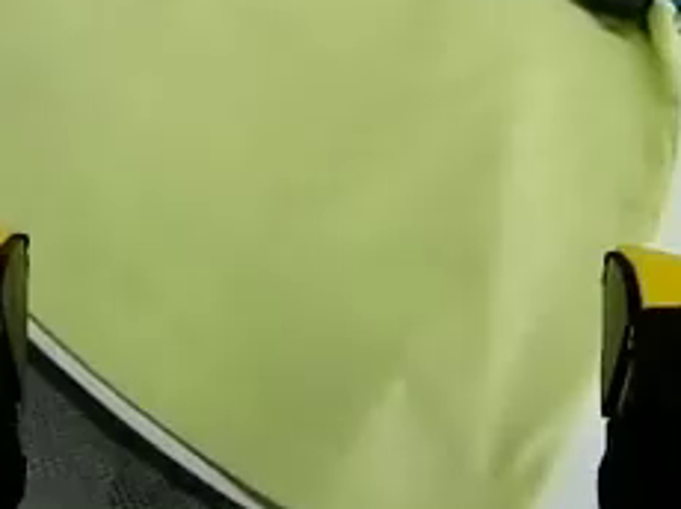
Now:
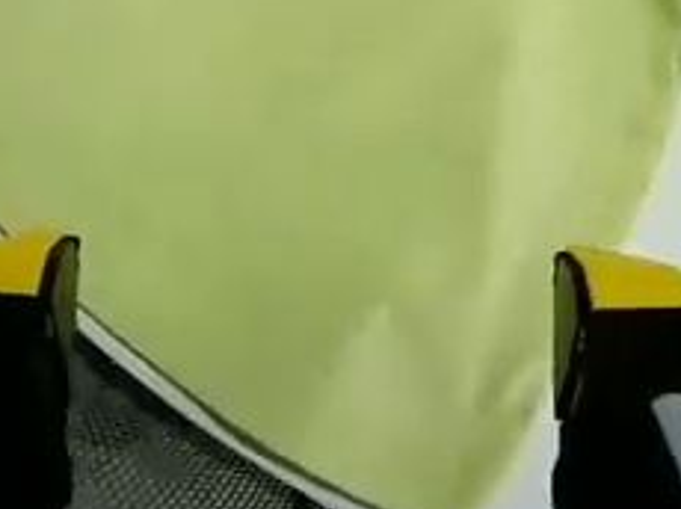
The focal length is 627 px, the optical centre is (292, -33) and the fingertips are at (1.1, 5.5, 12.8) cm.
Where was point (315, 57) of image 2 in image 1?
[322, 158]
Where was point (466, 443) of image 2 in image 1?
out of view
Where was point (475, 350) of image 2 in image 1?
[486, 420]
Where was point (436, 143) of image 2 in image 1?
[440, 232]
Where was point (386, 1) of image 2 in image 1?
[389, 103]
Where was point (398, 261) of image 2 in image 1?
[407, 341]
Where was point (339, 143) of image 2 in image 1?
[348, 236]
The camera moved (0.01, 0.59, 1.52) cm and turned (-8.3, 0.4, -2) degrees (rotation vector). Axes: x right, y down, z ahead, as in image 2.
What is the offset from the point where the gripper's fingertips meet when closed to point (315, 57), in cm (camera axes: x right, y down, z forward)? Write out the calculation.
In image 1: (322, 158)
Lens distortion: small
With the camera's turn undone = (322, 158) rotated by (8.3, -0.4, 2) degrees = (312, 63)
Disparity in y = 63 - 57 = 6 px, too small to triangulate
Depth by eye ≈ 19.9 cm
Right of the camera = (x - centre x) × depth / focal length = (315 - 292) × 19.9 / 627 = 0.7 cm
Down from the camera = (y - centre y) × depth / focal length = (57 - (-33)) × 19.9 / 627 = 2.9 cm
From the fingertips = (right, down, depth) - fingertips = (0.7, 2.9, 19.9) - (1.1, 5.5, 12.8) = (-0.4, -2.6, 7.1) cm
Between the fingers? no
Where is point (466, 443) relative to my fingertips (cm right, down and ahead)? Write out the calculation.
In image 1: out of view, so can't triangulate
Depth by eye ≈ 12.9 cm
Right of the camera ≈ 4.7 cm
Down from the camera ≈ 12.9 cm
From the fingertips = (right, down, depth) - fingertips = (4.7, 12.9, 12.9) - (1.1, 5.5, 12.8) = (3.6, 7.4, 0.1) cm
Between the fingers? no
